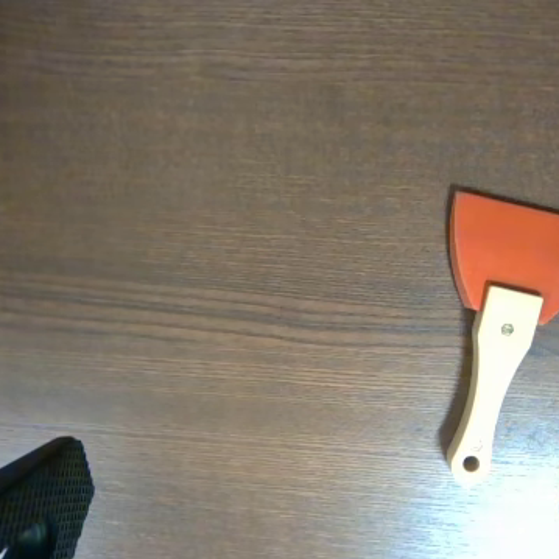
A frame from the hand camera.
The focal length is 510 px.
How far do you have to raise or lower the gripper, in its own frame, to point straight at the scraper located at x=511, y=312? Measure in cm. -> 7.7 down
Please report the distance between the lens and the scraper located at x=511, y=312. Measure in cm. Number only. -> 31.1
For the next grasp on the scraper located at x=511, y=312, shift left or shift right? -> right
